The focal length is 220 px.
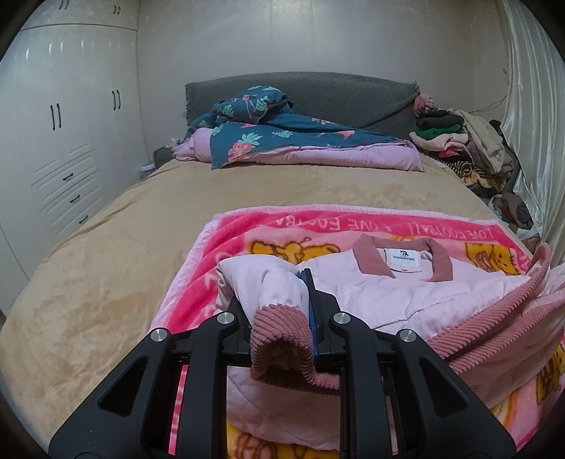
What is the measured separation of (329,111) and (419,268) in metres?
1.650

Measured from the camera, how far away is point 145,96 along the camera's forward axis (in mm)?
1838

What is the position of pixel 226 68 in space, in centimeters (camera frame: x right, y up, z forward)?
(-54.8, 153.4, 168.8)

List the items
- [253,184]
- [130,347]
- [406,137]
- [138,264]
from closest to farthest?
[130,347] → [138,264] → [253,184] → [406,137]

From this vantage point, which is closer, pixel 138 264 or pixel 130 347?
pixel 130 347

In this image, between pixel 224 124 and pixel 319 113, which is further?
pixel 319 113

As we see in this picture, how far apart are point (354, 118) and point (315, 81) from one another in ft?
1.552

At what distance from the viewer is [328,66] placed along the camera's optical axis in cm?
161.6

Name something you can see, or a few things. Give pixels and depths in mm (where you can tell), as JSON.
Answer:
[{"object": "grey headboard", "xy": [335, 95], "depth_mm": 1610}, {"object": "pink cartoon blanket", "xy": [226, 240], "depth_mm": 540}, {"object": "pale pink quilted jacket", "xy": [381, 293]}, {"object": "tan cover", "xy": [105, 254], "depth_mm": 520}, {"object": "curtain", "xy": [529, 106]}]

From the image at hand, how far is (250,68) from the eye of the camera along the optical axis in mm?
1684

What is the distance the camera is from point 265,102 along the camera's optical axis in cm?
117.5

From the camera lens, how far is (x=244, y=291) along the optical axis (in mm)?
88

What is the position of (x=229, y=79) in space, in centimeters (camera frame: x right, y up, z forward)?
(-49.7, 134.8, 166.6)

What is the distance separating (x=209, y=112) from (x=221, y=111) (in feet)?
0.467

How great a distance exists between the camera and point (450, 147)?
46.74 inches

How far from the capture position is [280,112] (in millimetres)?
1306

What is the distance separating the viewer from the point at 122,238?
59.8 centimetres

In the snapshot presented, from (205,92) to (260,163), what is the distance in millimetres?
1175
